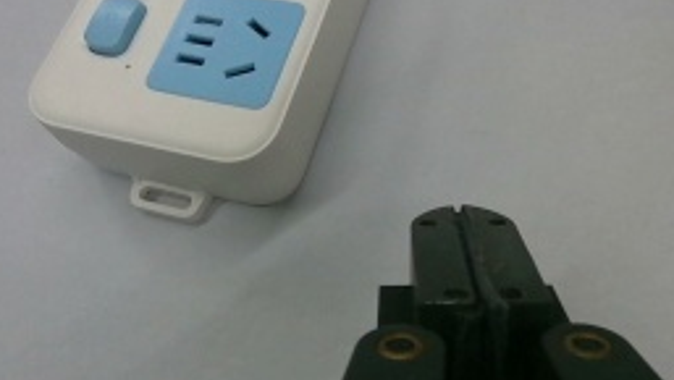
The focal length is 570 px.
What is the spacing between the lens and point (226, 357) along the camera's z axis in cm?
15.2

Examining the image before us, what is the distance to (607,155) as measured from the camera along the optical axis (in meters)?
0.156

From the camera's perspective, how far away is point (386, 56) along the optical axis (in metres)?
0.183

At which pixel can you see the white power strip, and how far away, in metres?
(200, 40), 0.160 metres

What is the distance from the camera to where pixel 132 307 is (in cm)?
16.2

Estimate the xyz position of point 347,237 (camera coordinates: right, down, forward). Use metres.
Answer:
(0.003, 0.013, 0.160)

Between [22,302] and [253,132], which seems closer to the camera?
[253,132]

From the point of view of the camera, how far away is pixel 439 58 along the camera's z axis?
180 millimetres

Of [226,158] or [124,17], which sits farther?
[124,17]

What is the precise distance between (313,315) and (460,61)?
90 millimetres

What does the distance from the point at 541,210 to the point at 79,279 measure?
131mm

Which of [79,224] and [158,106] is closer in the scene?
[158,106]

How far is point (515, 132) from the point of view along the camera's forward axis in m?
0.165

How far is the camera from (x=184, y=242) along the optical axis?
168mm

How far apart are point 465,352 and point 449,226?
0.036 m

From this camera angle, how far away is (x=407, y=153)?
0.168 m

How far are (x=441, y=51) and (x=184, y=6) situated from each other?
77mm

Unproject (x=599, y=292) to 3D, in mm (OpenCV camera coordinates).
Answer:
(69, 27, 141)
